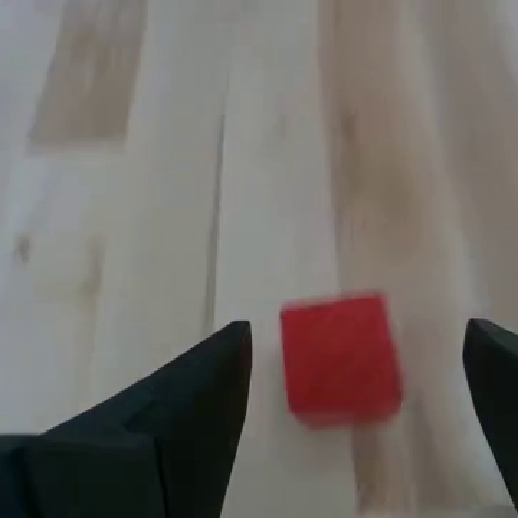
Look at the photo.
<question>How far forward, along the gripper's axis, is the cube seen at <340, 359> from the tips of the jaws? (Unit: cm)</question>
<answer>0.6 cm.</answer>
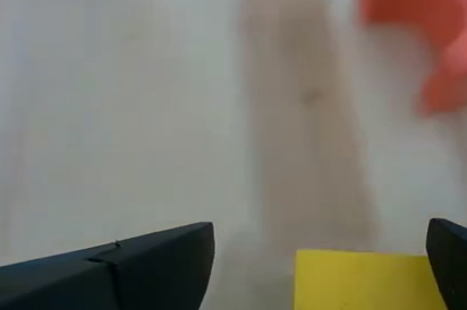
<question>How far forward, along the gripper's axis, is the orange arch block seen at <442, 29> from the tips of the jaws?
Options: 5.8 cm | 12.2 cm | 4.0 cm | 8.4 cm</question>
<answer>4.0 cm</answer>
